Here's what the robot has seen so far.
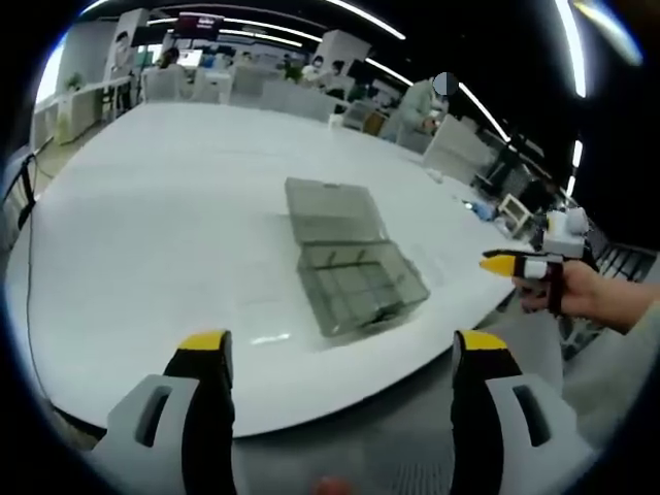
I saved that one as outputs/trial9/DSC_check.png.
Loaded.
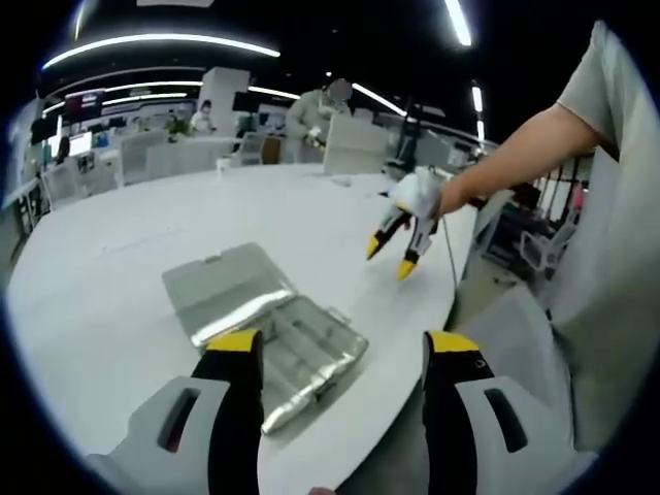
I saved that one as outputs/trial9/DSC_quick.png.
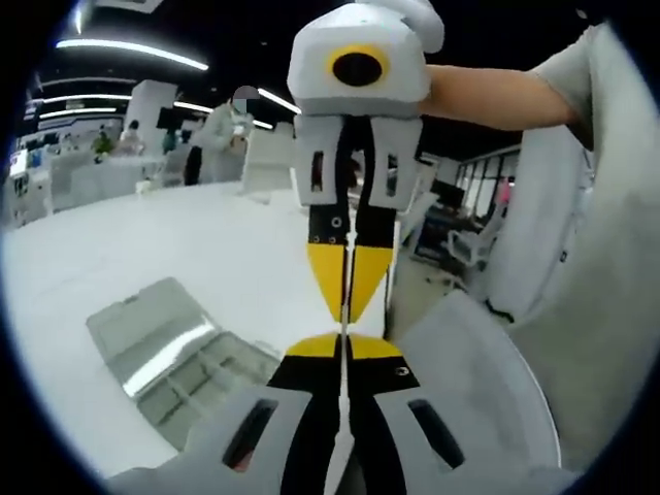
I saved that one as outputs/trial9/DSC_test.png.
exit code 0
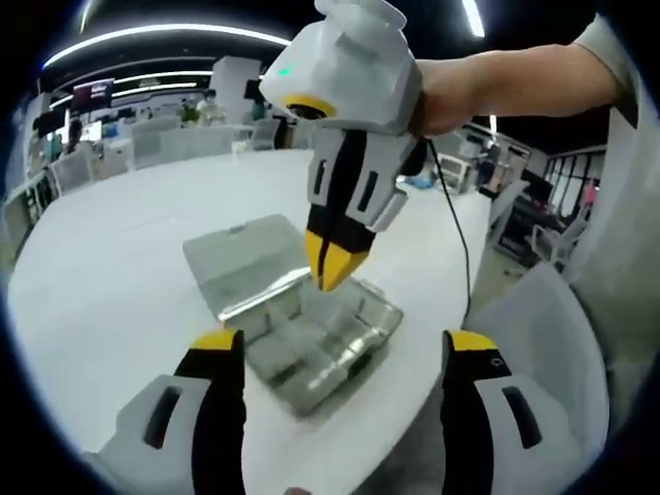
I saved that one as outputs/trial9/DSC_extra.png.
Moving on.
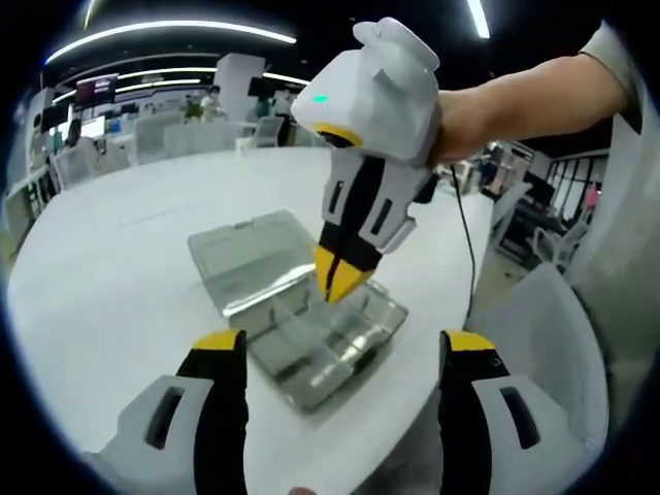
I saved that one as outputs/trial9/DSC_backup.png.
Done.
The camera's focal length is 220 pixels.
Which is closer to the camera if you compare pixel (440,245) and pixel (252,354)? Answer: pixel (252,354)
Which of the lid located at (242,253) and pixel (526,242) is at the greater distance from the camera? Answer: pixel (526,242)
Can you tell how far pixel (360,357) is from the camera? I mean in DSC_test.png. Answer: 8.3 centimeters
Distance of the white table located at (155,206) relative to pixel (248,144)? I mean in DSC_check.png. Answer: 36.4 centimeters
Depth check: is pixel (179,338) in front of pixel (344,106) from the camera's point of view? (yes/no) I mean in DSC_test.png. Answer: no
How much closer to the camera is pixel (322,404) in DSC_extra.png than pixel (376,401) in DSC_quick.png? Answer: 3.9 centimeters
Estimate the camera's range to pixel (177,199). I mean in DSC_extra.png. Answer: 47.5 centimeters
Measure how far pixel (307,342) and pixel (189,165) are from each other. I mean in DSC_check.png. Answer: 43.7 centimeters
